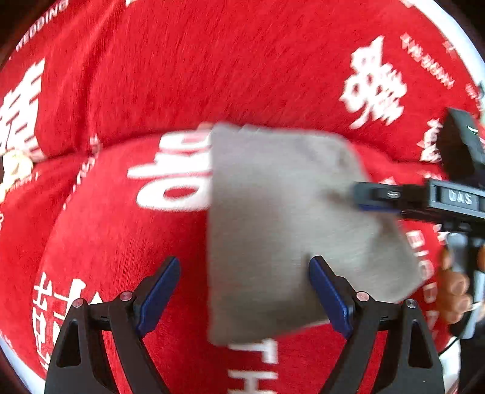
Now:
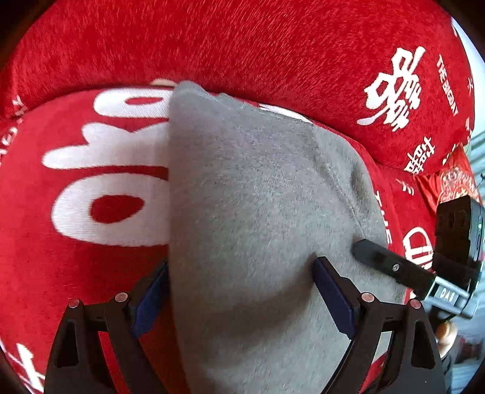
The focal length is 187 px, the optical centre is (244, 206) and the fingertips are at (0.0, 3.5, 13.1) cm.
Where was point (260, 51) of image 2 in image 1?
[256, 94]
